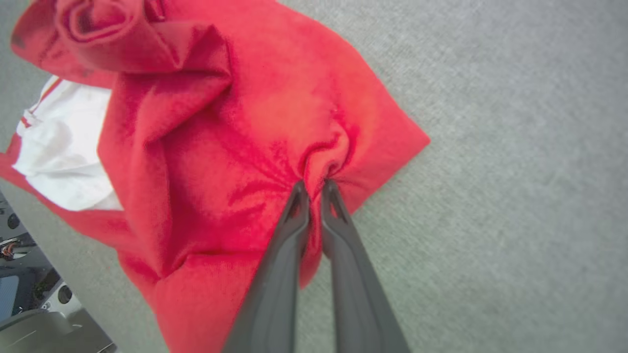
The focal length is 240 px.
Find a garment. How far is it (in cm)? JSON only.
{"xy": [251, 109], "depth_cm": 13.3}
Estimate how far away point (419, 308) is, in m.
0.12
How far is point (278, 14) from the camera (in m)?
0.14
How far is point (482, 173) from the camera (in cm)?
12.7
